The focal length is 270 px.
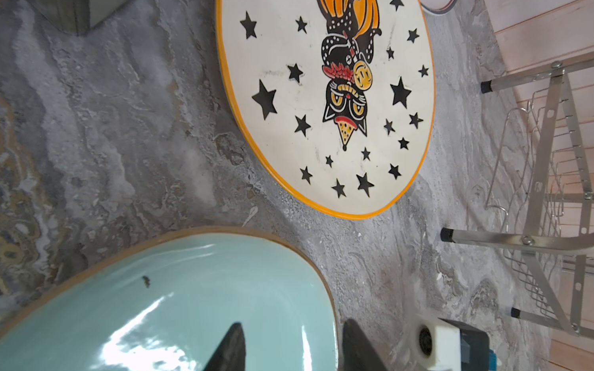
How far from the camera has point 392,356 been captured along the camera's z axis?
272 mm

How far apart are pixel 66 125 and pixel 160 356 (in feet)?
0.36

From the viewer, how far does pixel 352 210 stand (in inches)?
7.78

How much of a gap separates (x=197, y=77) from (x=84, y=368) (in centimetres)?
13.9

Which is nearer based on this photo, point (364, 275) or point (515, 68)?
point (364, 275)

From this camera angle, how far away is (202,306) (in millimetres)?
139

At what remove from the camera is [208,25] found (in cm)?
15.7

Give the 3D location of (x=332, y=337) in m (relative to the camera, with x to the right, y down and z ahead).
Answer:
(0.024, 0.097, 0.184)

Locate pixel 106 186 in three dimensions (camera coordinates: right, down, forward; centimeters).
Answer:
(-9.3, 0.0, 12.9)

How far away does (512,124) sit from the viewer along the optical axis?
489 mm

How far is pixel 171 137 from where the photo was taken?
0.479ft

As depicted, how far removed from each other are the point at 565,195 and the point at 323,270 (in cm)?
58.7

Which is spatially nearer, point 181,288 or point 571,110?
point 181,288

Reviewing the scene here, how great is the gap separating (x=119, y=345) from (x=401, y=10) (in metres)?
0.30

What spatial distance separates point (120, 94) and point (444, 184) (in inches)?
13.47

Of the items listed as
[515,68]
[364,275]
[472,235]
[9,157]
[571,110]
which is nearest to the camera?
[9,157]

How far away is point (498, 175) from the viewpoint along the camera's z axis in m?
0.45

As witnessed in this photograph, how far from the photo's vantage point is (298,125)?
0.18 m

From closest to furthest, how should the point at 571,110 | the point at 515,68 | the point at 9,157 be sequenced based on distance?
the point at 9,157
the point at 571,110
the point at 515,68

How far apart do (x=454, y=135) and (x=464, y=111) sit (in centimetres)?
4.3

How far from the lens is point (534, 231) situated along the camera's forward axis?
0.898ft

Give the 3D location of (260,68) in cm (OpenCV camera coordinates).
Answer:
(-2.2, -6.7, 16.4)

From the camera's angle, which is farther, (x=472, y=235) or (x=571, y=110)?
(x=571, y=110)
